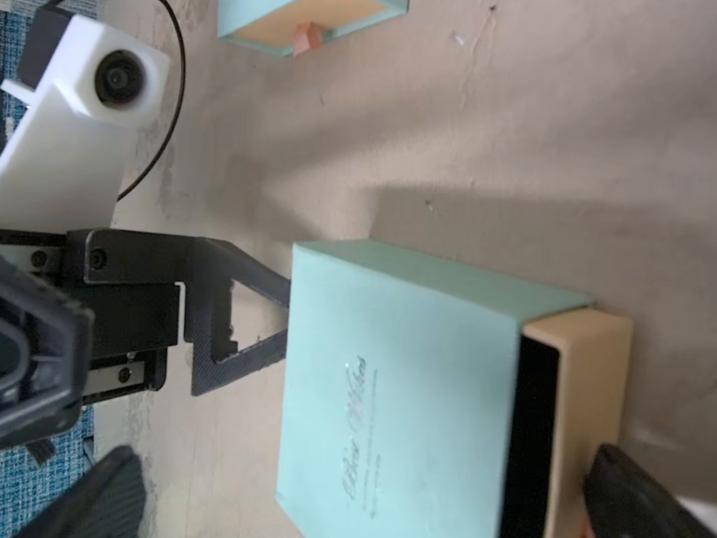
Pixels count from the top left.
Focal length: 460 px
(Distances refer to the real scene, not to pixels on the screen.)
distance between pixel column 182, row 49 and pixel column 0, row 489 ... 0.64 m
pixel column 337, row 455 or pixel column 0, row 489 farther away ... Pixel column 0, row 489
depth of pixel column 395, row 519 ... 0.13 m
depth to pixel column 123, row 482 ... 0.09 m
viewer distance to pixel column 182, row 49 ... 0.34 m
